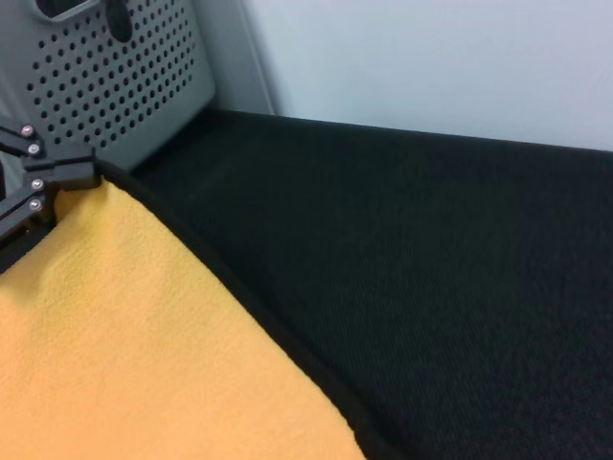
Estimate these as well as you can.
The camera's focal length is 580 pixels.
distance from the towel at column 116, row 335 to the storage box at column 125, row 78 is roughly 0.24 m
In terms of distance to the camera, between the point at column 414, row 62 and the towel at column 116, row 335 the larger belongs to the point at column 414, row 62.
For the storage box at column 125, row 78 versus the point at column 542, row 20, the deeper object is the storage box at column 125, row 78.
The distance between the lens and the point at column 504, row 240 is 0.31 m.
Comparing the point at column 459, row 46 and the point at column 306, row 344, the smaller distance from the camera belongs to the point at column 306, row 344.
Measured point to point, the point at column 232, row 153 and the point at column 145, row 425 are 0.26 m apart.
